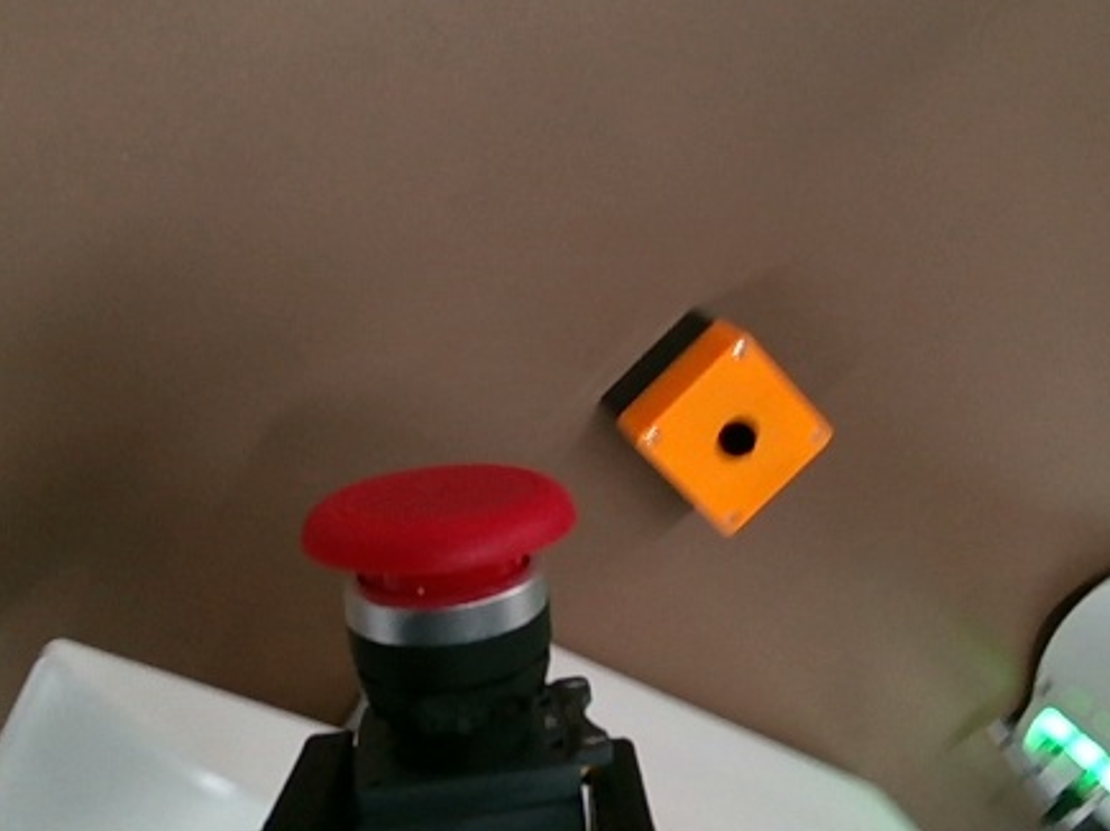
### Give me the range from the camera to the small orange box.
[1] 25.7 centimetres
[2] 88.9 centimetres
[3] 47.8 centimetres
[4] 165.4 centimetres
[3] 47.8 centimetres

### How wide does the small orange box measure?
[1] 20.9 centimetres
[2] 44.5 centimetres
[3] 4.6 centimetres
[4] 9.8 centimetres
[4] 9.8 centimetres

### Looking at the picture, what's the actual width of the red-capped button?
[1] 3.7 centimetres
[2] 2.6 centimetres
[3] 5.3 centimetres
[4] 7.6 centimetres
[1] 3.7 centimetres

### Distance from the red-capped button near (446, 535) to the small orange box near (709, 407)?
[1] 35.7 centimetres
[2] 7.9 centimetres
[3] 16.8 centimetres
[1] 35.7 centimetres

